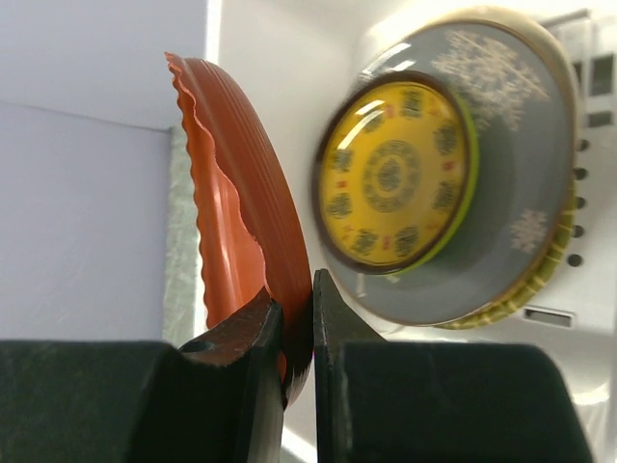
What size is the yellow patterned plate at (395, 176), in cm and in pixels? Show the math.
True span ≈ 14.6 cm
Opposite edges: (395, 73), (395, 271)
Apparent span = 271 - 73 = 198 px
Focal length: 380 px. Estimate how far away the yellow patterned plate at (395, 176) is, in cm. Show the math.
Depth = focal length · true span / apparent span = 380 · 14.6 / 198 = 28.0 cm
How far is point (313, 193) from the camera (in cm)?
35.2
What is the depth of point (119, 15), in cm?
38.5
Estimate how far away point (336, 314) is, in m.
0.10
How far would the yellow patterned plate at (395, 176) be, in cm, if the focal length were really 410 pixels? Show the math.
Depth = focal length · true span / apparent span = 410 · 14.6 / 198 = 30.2 cm
